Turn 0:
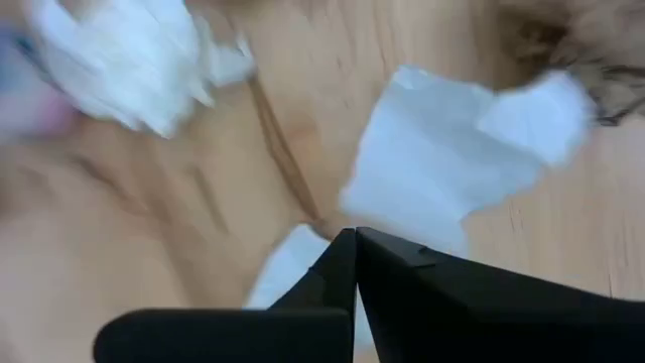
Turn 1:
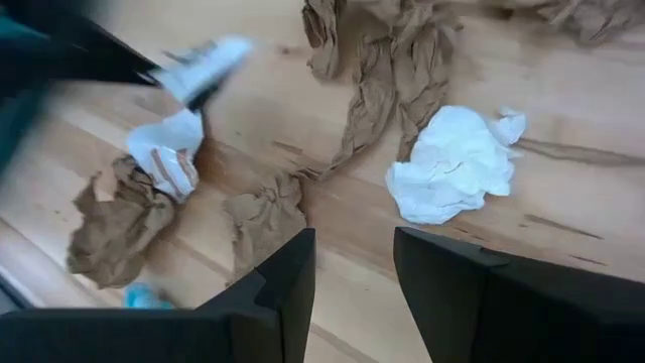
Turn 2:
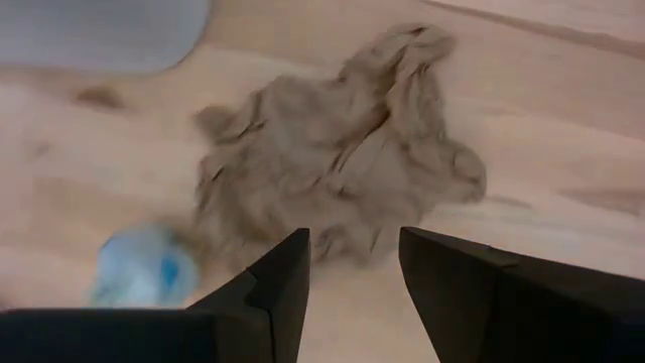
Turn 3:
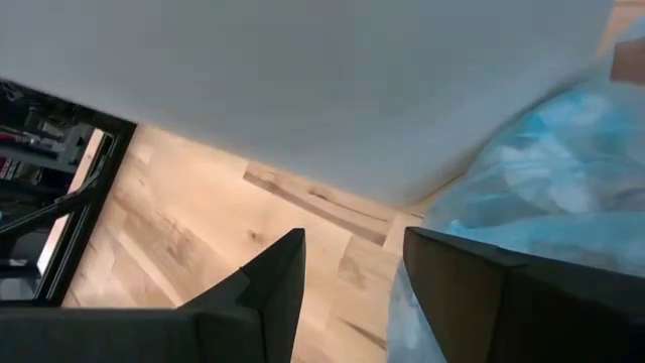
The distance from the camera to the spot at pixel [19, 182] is 2.102 metres.
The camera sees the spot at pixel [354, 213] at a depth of 0.292 metres.
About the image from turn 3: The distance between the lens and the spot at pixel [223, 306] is 0.060 metres.
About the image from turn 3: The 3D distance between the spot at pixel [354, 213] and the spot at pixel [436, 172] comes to 0.097 metres.
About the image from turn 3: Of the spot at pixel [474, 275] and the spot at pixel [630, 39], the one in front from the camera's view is the spot at pixel [474, 275].
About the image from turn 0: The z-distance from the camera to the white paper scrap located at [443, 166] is 0.157 metres.
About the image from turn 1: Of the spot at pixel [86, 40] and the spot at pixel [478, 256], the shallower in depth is the spot at pixel [478, 256].
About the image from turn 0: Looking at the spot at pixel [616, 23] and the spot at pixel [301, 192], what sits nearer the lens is the spot at pixel [616, 23].
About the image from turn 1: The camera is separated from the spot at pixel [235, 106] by 0.262 metres.
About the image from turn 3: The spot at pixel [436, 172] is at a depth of 0.215 metres.
